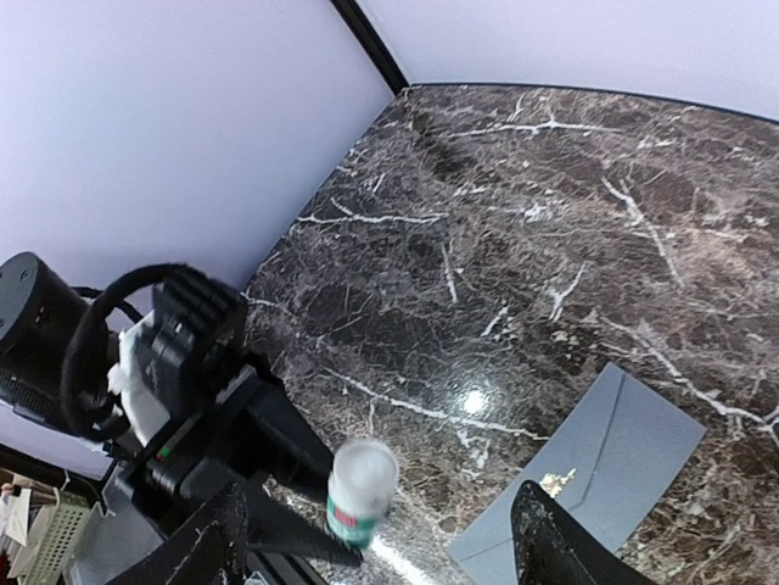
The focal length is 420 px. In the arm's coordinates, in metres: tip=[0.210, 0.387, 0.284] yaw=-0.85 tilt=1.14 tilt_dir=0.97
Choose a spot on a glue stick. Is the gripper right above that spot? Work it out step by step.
Glue stick: at (363, 478)
Spot straight below the gripper: (535, 531)
Error right in the picture ≈ -0.019 m
Error up in the picture ≈ 0.014 m
Picture right, in the arm's axes = (cos(yaw), sin(yaw)) = (cos(-0.85), sin(-0.85)) = (0.660, -0.751)
Picture up, in the arm's axes = (-sin(yaw), cos(yaw)) = (0.751, 0.660)
Move = error right * picture right + error up * picture up = -0.019 * (0.660, -0.751) + 0.014 * (0.751, 0.660) = (-0.002, 0.024) m
New position = tip + move = (0.210, 0.387) + (-0.002, 0.024) = (0.208, 0.411) m
Length of the move = sqrt((-0.002)^2 + 0.024^2) = 0.024 m
Lined up (within 0.02 m)? 0.024 >= 0.02, so no
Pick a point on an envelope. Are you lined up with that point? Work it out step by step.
Envelope: at (617, 451)
Spot straight below the gripper: (535, 531)
Error right in the picture ≈ 0.078 m
Error up in the picture ≈ 0.053 m
Picture right, in the arm's axes = (cos(yaw), sin(yaw)) = (cos(-0.85), sin(-0.85)) = (0.660, -0.751)
Picture up, in the arm's axes = (-sin(yaw), cos(yaw)) = (0.751, 0.660)
Move = error right * picture right + error up * picture up = 0.078 * (0.660, -0.751) + 0.053 * (0.751, 0.660) = (0.091, -0.024) m
New position = tip + move = (0.210, 0.387) + (0.091, -0.024) = (0.301, 0.363) m
Length of the move = sqrt(0.091^2 + (-0.024)^2) = 0.094 m
Lined up (within 0.02 m)? 0.094 >= 0.02, so no
